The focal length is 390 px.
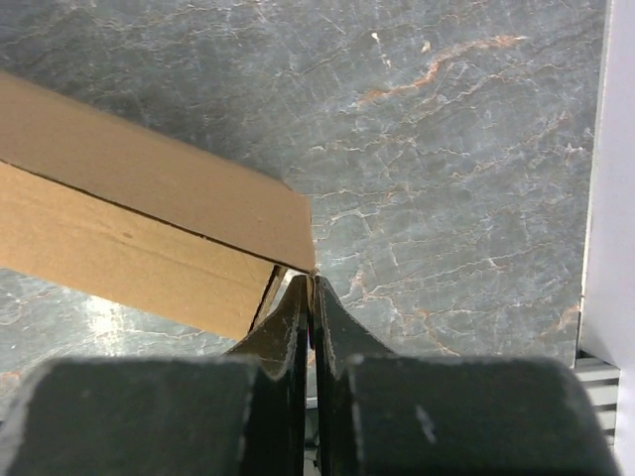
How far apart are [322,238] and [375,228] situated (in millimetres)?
49

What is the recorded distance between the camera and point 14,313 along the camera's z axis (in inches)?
12.09

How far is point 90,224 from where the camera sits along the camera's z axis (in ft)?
0.476

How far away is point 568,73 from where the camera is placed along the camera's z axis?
371 mm

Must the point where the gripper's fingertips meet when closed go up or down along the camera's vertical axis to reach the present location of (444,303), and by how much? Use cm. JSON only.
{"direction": "down", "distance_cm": 4.5}

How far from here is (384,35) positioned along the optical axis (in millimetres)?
335

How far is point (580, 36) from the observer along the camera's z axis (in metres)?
0.369

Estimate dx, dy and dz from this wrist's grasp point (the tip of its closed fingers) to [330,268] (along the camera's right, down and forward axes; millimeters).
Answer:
(16, 9, 201)

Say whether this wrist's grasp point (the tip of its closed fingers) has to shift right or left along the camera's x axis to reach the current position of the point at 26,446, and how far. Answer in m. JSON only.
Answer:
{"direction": "left", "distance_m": 0.020}

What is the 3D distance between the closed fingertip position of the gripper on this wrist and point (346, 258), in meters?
0.205

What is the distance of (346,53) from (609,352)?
1.369 ft

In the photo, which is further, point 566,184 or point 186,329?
point 566,184

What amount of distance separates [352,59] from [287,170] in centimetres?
11.1

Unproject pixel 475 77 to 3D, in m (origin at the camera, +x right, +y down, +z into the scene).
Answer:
(0.147, -0.148, 0.354)

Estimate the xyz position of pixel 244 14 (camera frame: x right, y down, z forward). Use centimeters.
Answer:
(-5.8, -18.2, 31.2)

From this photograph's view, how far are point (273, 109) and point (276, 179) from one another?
0.059 metres

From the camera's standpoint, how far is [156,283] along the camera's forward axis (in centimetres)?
15.6

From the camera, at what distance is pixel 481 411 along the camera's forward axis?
3.1 centimetres

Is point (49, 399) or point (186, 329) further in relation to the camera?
point (186, 329)

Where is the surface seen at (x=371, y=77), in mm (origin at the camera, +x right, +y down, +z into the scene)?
(49, -140, 337)

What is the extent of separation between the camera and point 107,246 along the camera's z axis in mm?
149

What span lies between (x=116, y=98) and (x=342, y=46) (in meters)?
0.190

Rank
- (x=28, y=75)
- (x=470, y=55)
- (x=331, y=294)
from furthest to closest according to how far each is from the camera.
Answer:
(x=470, y=55) > (x=28, y=75) > (x=331, y=294)

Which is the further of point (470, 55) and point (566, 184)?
point (566, 184)

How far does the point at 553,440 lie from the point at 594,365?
1.634 ft

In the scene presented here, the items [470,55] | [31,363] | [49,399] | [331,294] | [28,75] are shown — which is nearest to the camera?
[49,399]

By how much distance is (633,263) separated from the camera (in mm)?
377
